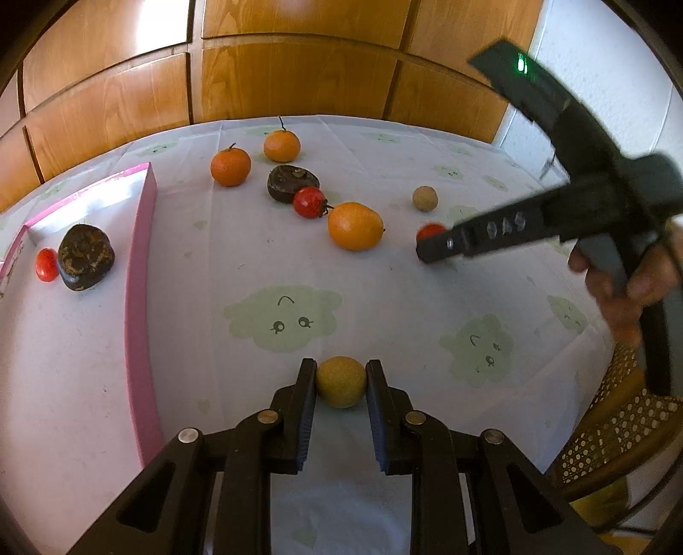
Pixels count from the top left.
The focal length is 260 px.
**If you measured straight from the spot at column 342, row 333 to the pink tray at pixel column 139, row 273 with a ruler, what would you get? [meters] Format: JSON**
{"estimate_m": 0.131}

**Tell me the distance from the camera to the pink tray at pixel column 139, row 273. [meters] Format: JSON**
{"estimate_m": 0.127}

**So how far away from us is the longan at pixel column 340, row 381 in this picture? [meters] Format: JSON**
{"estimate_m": 0.105}

**What's the 3D distance the spot at column 398, row 348 to the longan at pixel column 340, row 381? [meters] Format: JSON**
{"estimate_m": 0.053}

